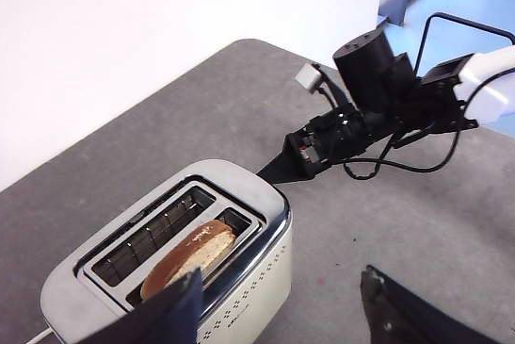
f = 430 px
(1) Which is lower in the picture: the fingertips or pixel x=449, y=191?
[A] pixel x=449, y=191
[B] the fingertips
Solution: [B] the fingertips
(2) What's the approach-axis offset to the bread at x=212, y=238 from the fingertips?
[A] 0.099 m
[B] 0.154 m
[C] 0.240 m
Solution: [C] 0.240 m
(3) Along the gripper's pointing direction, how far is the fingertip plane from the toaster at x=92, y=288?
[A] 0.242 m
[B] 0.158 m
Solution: [A] 0.242 m
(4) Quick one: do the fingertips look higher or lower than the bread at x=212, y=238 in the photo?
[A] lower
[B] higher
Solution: [A] lower
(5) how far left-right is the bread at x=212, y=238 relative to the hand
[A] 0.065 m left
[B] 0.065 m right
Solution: [A] 0.065 m left
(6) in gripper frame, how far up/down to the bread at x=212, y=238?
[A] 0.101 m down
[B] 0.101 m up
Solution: [A] 0.101 m down
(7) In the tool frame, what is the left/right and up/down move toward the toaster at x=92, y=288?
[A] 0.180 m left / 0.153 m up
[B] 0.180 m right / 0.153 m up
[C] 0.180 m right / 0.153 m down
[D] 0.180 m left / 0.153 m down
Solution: [D] 0.180 m left / 0.153 m down
